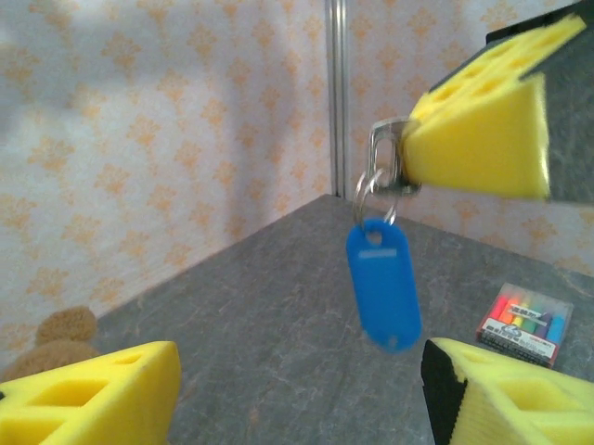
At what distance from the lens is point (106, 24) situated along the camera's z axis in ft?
1.736

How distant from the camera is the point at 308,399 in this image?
46.8 cm

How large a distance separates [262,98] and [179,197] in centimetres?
27.2

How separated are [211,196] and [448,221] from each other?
540mm

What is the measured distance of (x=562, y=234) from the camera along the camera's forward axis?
68.5 cm

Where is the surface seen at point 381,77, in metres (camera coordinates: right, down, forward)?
(0.202, -0.330, 0.820)

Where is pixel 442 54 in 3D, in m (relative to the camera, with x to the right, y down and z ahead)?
(0.294, -0.332, 0.711)

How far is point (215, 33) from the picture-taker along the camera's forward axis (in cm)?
65.2

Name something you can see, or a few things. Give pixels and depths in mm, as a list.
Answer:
- worktop [232, 343]: 561 mm
- key [382, 148]: 116 mm

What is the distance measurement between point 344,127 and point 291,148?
0.164 meters

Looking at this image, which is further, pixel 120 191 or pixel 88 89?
pixel 120 191

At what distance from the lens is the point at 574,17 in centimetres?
11.1

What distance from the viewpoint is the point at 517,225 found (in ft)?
2.425

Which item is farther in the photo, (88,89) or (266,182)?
(266,182)

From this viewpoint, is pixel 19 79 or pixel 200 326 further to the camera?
pixel 200 326

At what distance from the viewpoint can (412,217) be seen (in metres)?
0.910

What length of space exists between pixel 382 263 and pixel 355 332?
469mm

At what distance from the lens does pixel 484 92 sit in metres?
0.111
